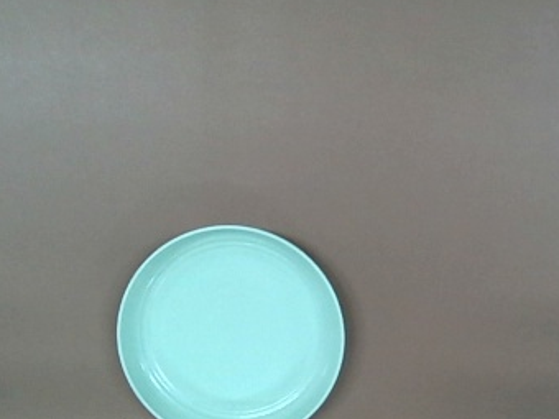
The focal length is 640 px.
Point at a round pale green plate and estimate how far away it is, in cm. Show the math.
Location: (230, 334)
Edges: (117, 335), (344, 335)
Size in the image = 344 − 117 = 227 px
True size ≈ 20.0 cm
Distance = focal length × true size / size in the image = 640 × 20.0 / 227 = 56.4 cm
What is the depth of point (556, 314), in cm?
57.1
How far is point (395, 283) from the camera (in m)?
0.57
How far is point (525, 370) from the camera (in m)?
0.58
